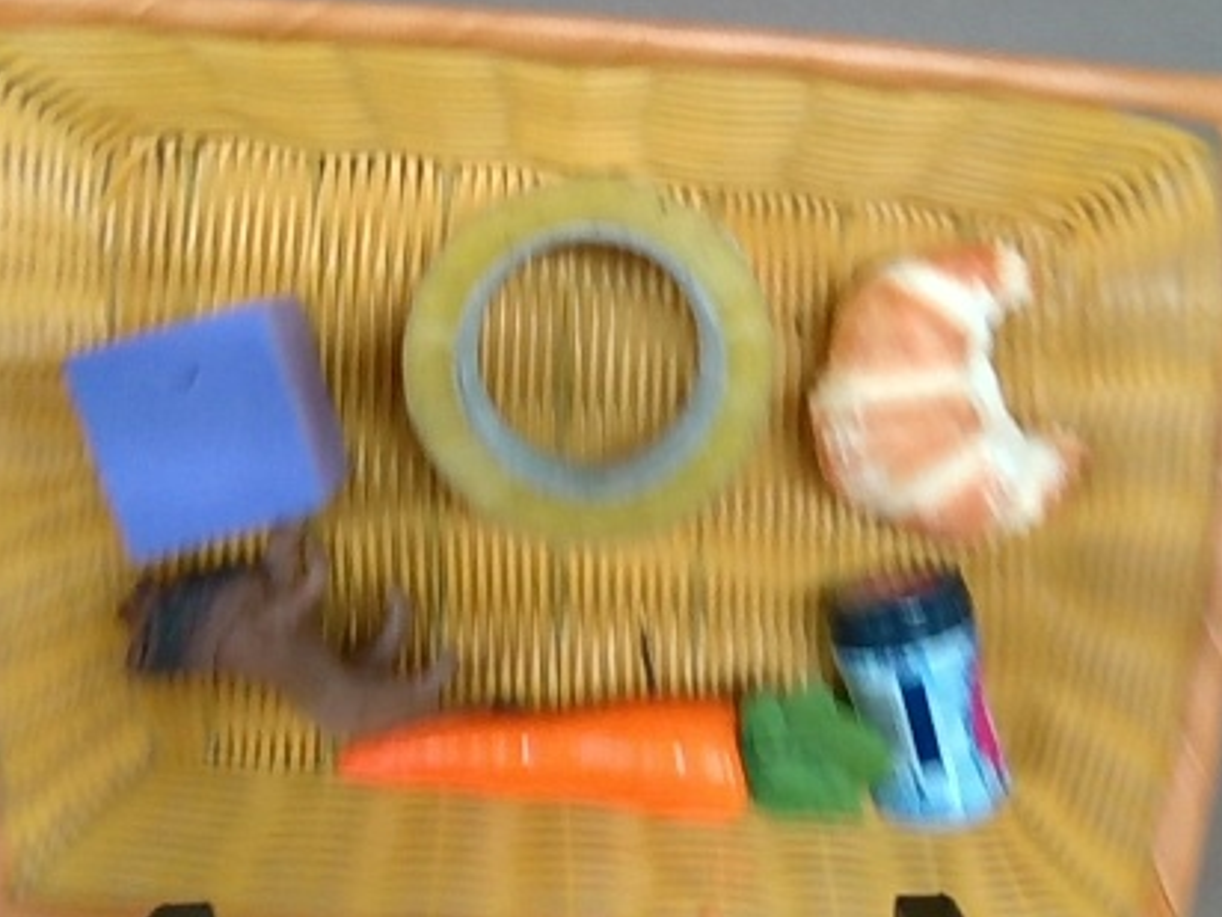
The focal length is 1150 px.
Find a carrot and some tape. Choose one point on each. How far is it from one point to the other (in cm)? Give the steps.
Carrot: at (659, 758), depth ≈ 39.2 cm
Tape: at (526, 491), depth ≈ 36.9 cm
Gap across the image ≈ 10.1 cm
Depth gap = 39.2 − 36.9 = 2.3 cm
Distance = √(gap across the image² + depth gap²) = √(10.1² + 2.3²) = 10.4 cm
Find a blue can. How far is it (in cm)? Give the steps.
Pixel: (903, 633)
Opposite edges: (892, 577), (944, 824)
Size in pixels = √((944 − 892)² + (824 − 577)²) = 252 px
True size ≈ 8.3 cm
Depth = focal length × true size ÷ size in pixels = 1150 × 8.3 ÷ 252 = 37.9 cm
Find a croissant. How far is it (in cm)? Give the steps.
Pixel: (920, 446)
Opposite edges: (891, 263), (976, 541)
Size in pixels = √((976 − 891)² + (541 − 263)²) = 291 px
True size ≈ 9.3 cm
Depth = focal length × true size ÷ size in pixels = 1150 × 9.3 ÷ 291 = 36.8 cm
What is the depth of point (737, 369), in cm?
36.1
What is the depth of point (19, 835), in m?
0.363
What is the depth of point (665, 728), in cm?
39.4
